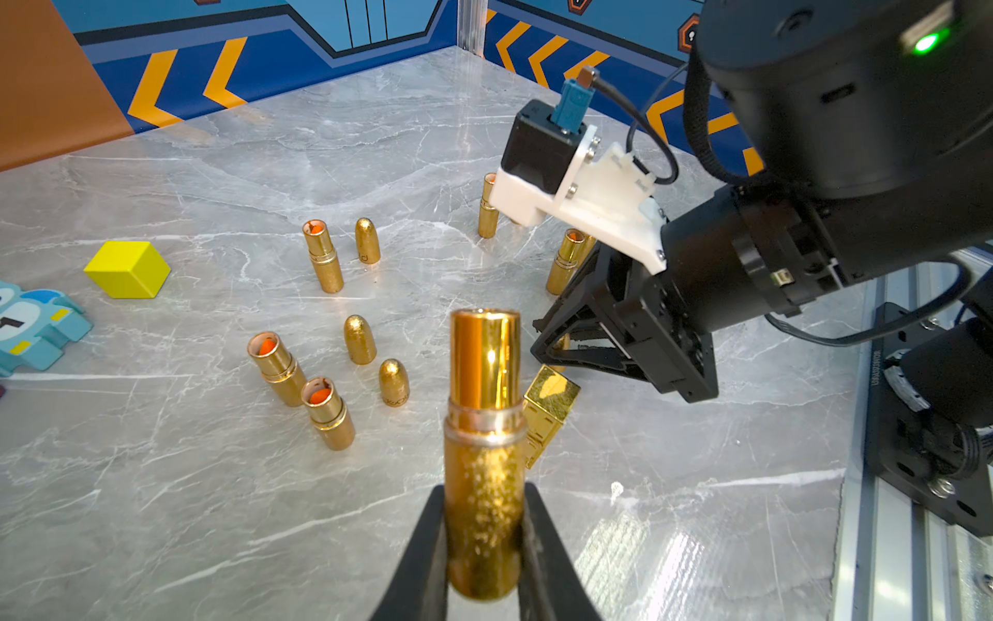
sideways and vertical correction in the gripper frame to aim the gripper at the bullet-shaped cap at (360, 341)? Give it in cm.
8.6 centimeters to the left, then 4.2 centimeters down.
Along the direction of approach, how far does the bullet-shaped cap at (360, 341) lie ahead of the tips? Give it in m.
~0.141 meters.
